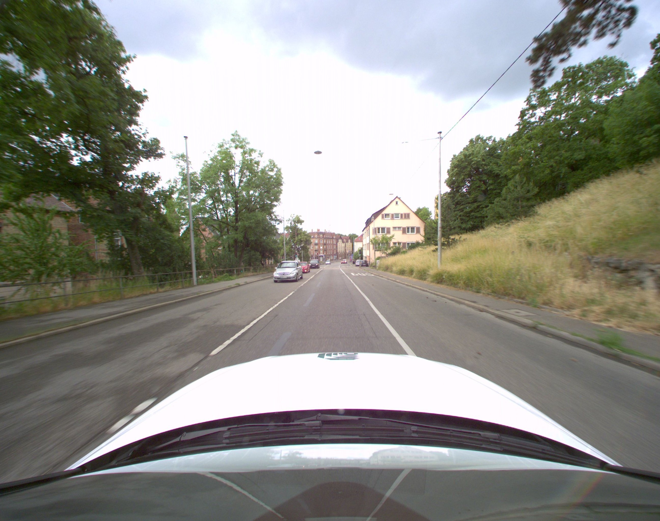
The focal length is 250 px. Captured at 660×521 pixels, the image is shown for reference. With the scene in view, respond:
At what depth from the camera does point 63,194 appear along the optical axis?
10933mm

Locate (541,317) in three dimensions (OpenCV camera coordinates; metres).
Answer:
(5.00, 1.41, 5.98)

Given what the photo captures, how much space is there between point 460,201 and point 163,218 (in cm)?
3886

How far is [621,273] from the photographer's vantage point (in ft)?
24.2

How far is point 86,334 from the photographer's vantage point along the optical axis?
18.7 feet

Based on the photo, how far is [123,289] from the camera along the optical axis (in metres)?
10.4

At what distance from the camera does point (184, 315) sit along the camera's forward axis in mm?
7546

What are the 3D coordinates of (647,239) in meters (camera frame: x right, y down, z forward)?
(9.47, -0.59, 7.48)

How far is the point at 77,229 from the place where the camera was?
3034 cm

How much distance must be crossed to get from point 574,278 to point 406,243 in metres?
40.1

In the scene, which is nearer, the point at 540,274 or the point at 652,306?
the point at 652,306

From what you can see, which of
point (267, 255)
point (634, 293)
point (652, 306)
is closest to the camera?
point (652, 306)

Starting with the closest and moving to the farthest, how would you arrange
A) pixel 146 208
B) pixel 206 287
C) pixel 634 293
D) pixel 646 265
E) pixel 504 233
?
pixel 634 293 → pixel 646 265 → pixel 146 208 → pixel 206 287 → pixel 504 233

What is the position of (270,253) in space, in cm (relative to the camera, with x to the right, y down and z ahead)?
(-1062, -91, 4096)

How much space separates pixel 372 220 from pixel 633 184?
121 feet

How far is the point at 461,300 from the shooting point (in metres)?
8.82

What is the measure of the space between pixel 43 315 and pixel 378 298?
10.5 m

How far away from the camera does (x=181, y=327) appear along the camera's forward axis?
19.7 feet

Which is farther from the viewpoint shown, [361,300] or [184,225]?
[184,225]

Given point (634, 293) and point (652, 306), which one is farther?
point (634, 293)

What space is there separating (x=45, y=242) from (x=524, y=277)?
24.5 metres

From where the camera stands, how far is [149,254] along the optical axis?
49.6 feet

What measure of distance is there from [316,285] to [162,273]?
895 centimetres
